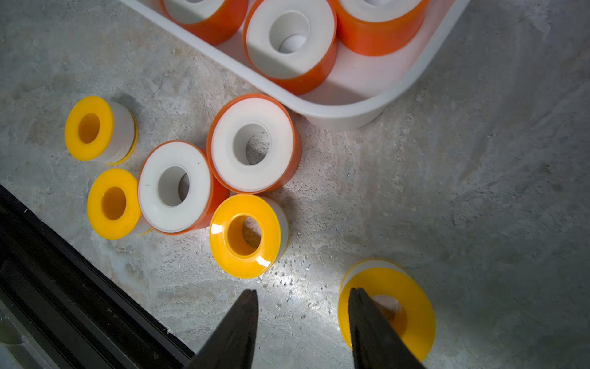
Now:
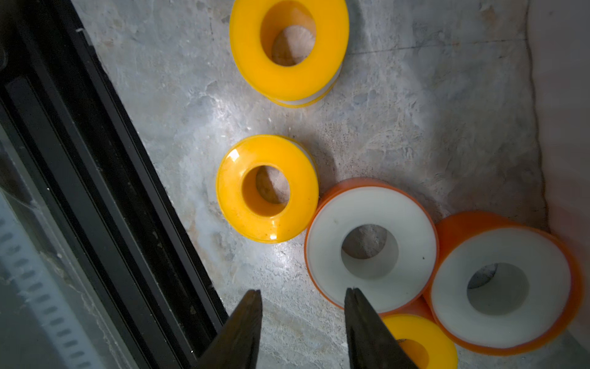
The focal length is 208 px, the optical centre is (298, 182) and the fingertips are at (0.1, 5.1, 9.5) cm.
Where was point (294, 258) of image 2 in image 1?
[174, 239]
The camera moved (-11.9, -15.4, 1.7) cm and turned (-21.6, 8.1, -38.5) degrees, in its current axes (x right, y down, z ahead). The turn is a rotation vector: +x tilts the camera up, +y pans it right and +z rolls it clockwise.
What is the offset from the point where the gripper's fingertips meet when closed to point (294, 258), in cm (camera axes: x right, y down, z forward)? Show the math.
Match in image 1: (174, 239)
Lens distortion: small
Corrected for the turn = (174, 239) rotated by (21.6, -8.1, 38.5) degrees = (142, 52)
Parallax in y = 52 - 258 = -206 px
Pixels from centre = 52 - 182 = -130 px
Depth = (focal length · move down - pixels from centre · move ahead) / parallax = (208 · (-15.4) - (-130) · 1.7) / (-206) = (-3203.2 - (-221)) / (-206) = -2982.2 / (-206) = 14.5 cm
Right of the camera ≈ -0.3 cm
Down from the camera ≈ 4.9 cm
Offset = (right, down, depth) - fingertips = (-0.3, 4.9, 14.5) - (0.1, 5.1, 9.5) = (-0.4, -0.2, 5.0) cm
Would closing now pinch that exact spot? no
